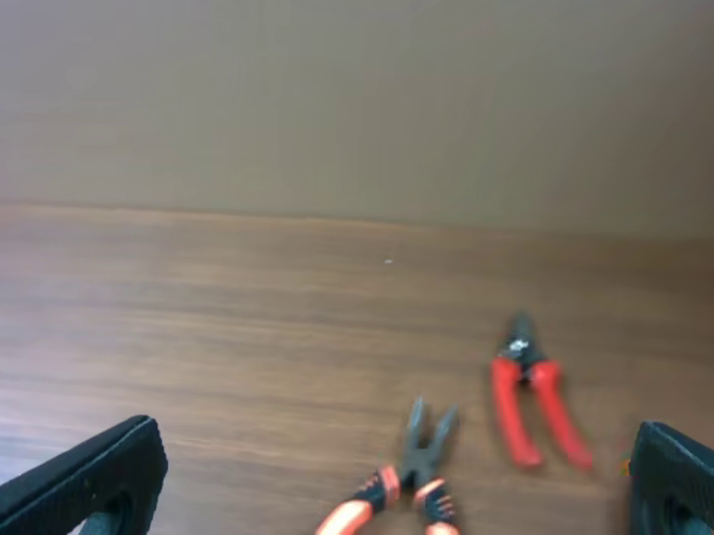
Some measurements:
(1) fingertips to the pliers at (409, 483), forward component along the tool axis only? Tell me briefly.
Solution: That'd be 14.2 centimetres.
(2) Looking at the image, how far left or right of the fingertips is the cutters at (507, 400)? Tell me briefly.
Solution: Roughly 7.6 centimetres to the right for the cutters at (507, 400).
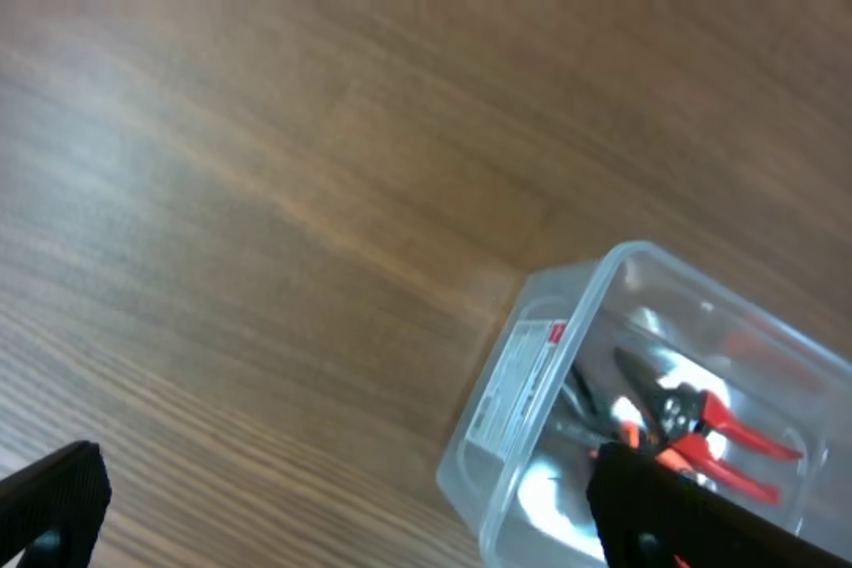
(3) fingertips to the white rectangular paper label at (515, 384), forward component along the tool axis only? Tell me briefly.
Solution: That'd be 16.1 centimetres.
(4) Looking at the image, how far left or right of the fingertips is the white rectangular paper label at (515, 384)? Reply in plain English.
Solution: Roughly 9.1 centimetres to the right for the white rectangular paper label at (515, 384).
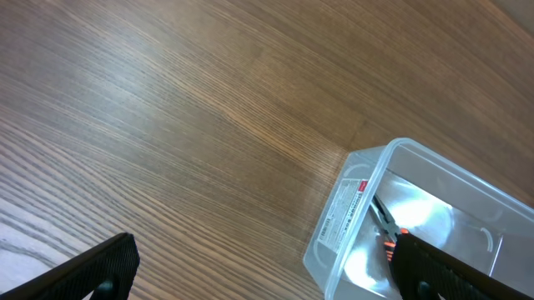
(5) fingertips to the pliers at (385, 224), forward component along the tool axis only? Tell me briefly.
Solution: That'd be 20.9 centimetres.
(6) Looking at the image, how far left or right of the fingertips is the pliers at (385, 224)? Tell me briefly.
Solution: Roughly 15.8 centimetres to the right for the pliers at (385, 224).
